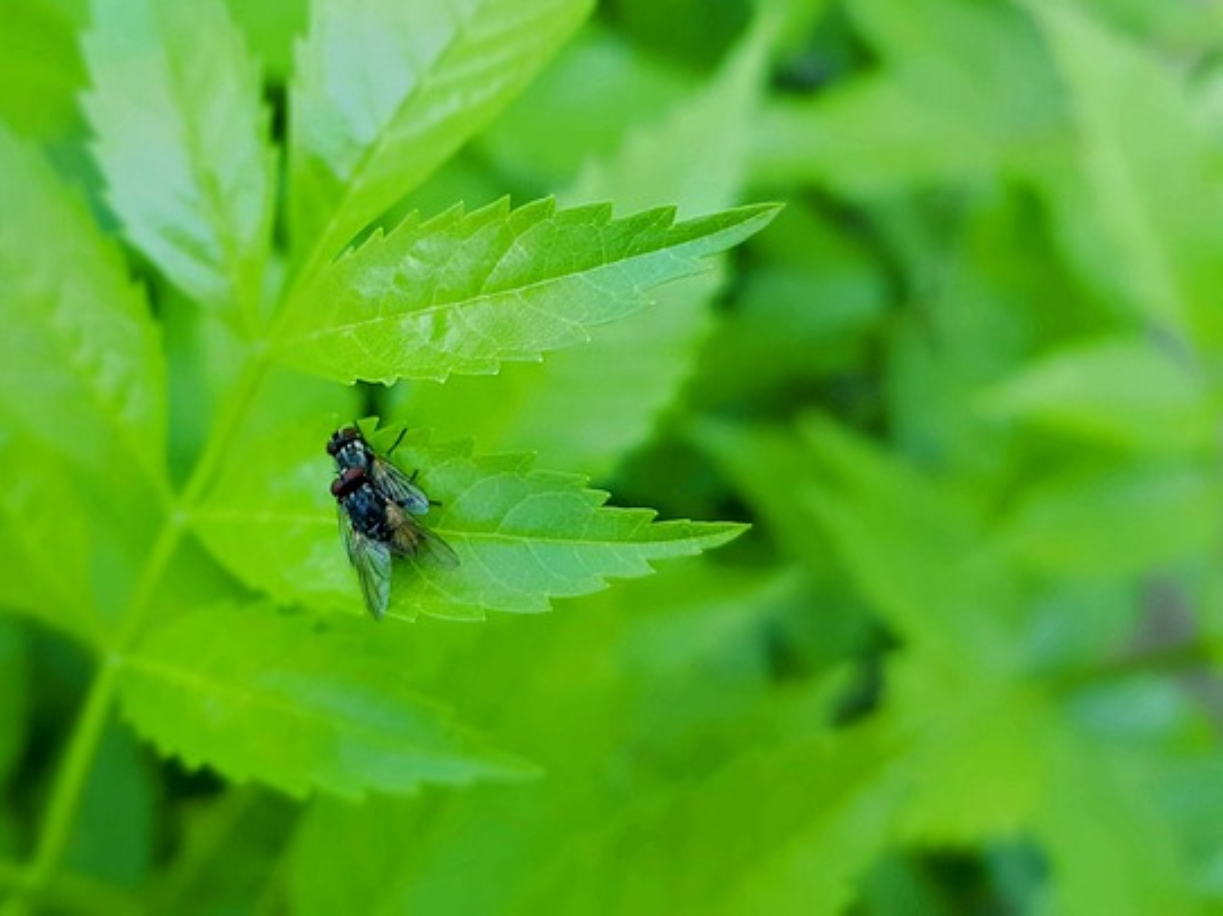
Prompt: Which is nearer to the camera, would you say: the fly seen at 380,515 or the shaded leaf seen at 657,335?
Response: The fly.

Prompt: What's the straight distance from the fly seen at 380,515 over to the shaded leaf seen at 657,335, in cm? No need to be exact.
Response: 3 cm.

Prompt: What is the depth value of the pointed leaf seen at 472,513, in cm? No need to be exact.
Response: 11 cm.

